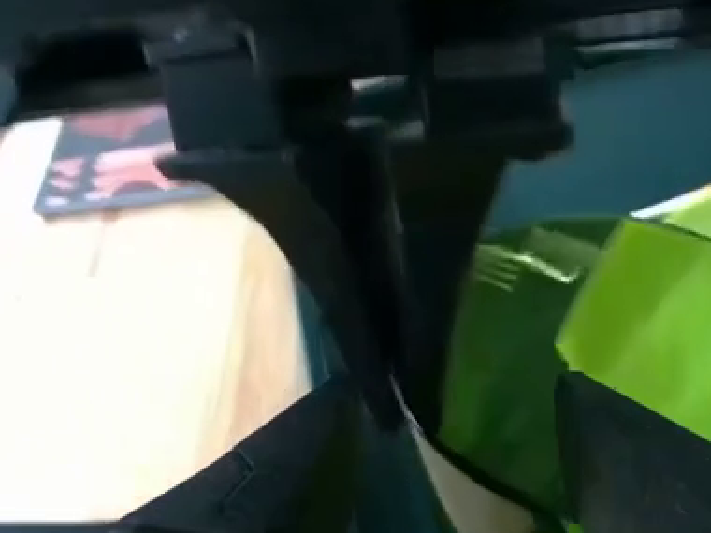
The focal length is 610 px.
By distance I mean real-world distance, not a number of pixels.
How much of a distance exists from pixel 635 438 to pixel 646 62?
383 mm

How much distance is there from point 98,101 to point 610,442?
4.75 inches

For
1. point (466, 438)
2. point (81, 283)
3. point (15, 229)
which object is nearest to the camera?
point (466, 438)

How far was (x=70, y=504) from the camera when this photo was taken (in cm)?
30.2

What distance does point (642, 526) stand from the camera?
7.1cm

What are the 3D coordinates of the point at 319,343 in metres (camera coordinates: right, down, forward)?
(-0.017, 0.038, 0.300)

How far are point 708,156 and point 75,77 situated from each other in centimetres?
33.5

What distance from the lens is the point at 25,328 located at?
370mm

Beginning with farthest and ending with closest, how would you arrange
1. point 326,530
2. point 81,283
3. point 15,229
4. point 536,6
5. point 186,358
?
point 15,229 → point 81,283 → point 186,358 → point 536,6 → point 326,530

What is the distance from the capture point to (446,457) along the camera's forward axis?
0.130 m

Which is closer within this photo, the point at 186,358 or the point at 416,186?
the point at 416,186

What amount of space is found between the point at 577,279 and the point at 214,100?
3.80 inches

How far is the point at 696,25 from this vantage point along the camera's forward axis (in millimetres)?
95

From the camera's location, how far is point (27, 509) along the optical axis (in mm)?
305

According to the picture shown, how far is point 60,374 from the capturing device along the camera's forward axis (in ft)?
1.135

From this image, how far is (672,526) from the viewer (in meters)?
0.064

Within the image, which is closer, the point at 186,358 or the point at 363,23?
the point at 363,23

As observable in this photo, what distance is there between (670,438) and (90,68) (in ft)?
0.417

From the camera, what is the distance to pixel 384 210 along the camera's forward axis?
0.137 m

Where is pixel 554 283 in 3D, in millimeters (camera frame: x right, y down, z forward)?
(51, 4, 152)

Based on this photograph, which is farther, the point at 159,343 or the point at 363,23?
the point at 159,343

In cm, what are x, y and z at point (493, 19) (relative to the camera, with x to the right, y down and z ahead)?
(2.4, -4.2, 10.4)

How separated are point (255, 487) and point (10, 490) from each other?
310 mm
